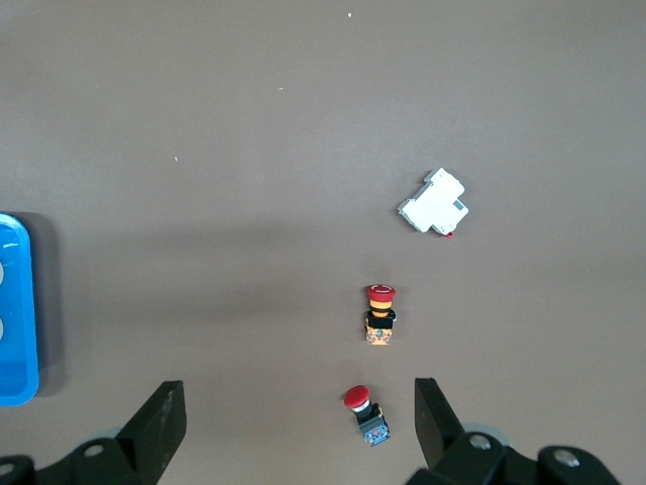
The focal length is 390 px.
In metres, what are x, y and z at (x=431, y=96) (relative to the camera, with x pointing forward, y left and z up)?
(0.514, -0.140, 0.195)

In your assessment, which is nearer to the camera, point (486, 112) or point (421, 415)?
point (421, 415)

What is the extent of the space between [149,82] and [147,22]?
7.4cm

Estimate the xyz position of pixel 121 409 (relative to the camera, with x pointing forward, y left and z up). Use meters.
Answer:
(0.567, 0.298, -0.242)

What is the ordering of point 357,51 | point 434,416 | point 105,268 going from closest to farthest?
point 434,416
point 357,51
point 105,268

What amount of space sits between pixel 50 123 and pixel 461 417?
0.705 m

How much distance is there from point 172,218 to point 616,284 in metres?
0.630

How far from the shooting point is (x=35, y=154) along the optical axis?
0.517 m

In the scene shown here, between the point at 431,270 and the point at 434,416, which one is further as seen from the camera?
the point at 431,270

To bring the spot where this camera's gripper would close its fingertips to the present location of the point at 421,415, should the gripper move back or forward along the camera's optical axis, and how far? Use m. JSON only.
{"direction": "back", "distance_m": 0.025}

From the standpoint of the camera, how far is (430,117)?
0.517 meters

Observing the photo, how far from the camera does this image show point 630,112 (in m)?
0.519

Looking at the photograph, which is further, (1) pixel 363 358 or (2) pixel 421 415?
(1) pixel 363 358

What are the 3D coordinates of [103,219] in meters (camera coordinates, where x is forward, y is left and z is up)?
(0.530, 0.303, 0.033)

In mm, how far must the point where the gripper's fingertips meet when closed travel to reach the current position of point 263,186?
395

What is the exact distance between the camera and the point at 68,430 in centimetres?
57.0

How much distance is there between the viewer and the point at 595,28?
50.5 centimetres

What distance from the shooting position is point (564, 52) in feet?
1.667

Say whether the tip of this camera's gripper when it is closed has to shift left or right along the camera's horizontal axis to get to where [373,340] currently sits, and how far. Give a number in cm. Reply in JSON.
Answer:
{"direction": "right", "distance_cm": 7.7}

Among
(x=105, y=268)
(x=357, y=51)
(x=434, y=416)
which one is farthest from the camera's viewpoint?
(x=105, y=268)

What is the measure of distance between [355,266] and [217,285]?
0.194 meters

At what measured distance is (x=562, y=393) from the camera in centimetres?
57.1

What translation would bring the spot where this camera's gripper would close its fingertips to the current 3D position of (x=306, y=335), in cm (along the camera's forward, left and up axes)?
(39.1, 1.6, -7.1)

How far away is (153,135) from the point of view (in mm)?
516

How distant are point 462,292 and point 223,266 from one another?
33.7 centimetres

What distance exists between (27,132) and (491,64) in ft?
2.032

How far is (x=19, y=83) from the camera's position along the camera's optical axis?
505mm
